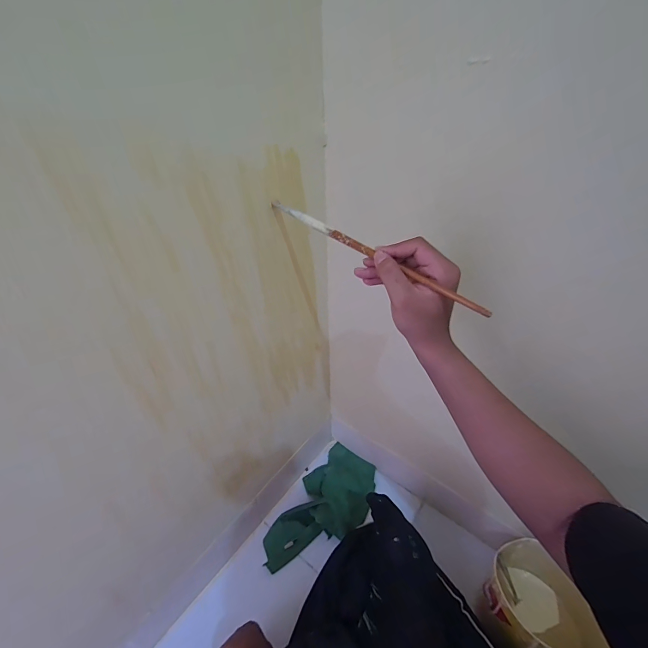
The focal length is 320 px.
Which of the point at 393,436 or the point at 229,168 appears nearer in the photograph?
the point at 229,168

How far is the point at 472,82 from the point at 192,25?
0.36 meters

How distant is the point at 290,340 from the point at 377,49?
425 mm

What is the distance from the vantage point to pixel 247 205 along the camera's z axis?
0.41 m

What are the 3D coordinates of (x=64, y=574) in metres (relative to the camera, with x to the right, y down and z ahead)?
(-0.405, 0.390, 0.507)

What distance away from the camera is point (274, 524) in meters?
0.69

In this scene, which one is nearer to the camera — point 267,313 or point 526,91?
point 526,91

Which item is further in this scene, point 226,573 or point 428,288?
point 226,573

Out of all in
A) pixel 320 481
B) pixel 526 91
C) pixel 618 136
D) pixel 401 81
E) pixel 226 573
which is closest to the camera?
pixel 618 136

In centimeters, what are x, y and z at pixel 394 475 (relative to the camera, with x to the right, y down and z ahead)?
(16.4, 35.3, 75.9)

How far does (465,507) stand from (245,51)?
848 millimetres

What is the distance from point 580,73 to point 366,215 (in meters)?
0.26

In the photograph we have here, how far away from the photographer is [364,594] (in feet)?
1.59

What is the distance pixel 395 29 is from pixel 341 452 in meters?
0.82

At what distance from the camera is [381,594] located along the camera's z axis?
1.501ft

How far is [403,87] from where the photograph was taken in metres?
0.38

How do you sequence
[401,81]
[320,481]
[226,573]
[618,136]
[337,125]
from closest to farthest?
[618,136] < [401,81] < [337,125] < [226,573] < [320,481]

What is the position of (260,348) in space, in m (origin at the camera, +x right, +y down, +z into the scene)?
(-0.101, 0.039, 0.516)

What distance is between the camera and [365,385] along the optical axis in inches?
26.86

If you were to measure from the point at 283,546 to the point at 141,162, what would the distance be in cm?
70.3

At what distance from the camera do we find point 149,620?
538mm

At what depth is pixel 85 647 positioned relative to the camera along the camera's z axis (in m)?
0.48

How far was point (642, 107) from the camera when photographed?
0.22m
